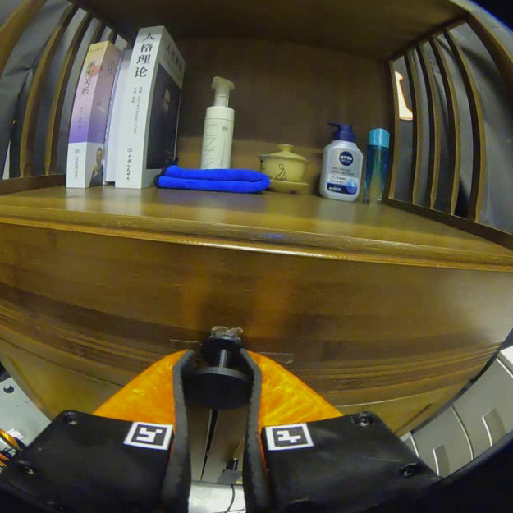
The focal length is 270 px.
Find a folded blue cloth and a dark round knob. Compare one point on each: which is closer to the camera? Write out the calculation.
Folded blue cloth: pixel (212, 180), depth ~ 31.6 cm
Dark round knob: pixel (218, 381), depth ~ 10.8 cm
Compare the depths: 10.8 < 31.6
Closer: dark round knob
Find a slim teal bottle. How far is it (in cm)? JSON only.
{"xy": [376, 163], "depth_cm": 35.0}
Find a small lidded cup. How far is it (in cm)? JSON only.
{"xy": [283, 166], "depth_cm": 36.4}
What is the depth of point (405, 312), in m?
0.13
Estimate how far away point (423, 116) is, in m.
0.28
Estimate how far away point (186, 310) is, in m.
0.14
